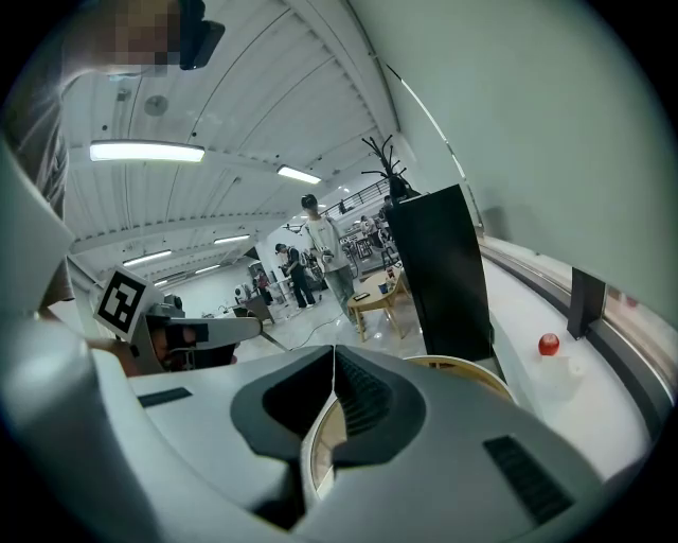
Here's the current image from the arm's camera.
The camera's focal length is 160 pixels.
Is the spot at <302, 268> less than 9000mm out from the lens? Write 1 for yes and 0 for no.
1
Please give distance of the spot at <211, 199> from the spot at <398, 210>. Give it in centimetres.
350.2cm
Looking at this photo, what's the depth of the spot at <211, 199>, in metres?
2.544m
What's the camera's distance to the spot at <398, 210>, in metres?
0.745m
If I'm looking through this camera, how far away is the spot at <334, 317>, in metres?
2.559m
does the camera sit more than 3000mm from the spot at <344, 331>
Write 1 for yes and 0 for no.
0
